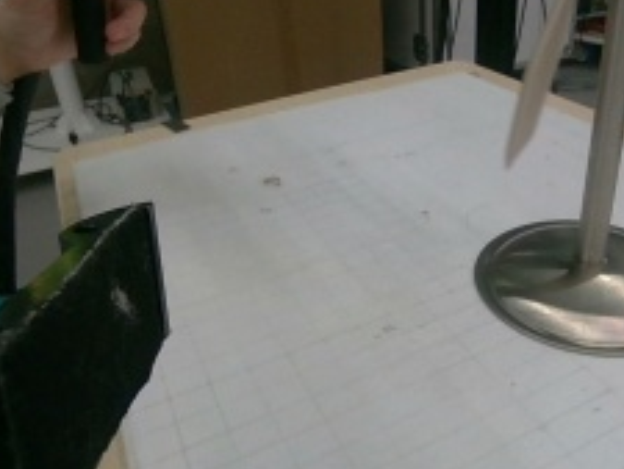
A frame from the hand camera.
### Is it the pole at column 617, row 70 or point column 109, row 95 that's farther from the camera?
Point column 109, row 95

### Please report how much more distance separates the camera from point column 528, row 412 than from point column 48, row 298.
Roughly 24.0 centimeters

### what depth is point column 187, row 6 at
Roughly 199.3 centimeters

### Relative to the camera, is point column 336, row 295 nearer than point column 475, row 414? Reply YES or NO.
NO

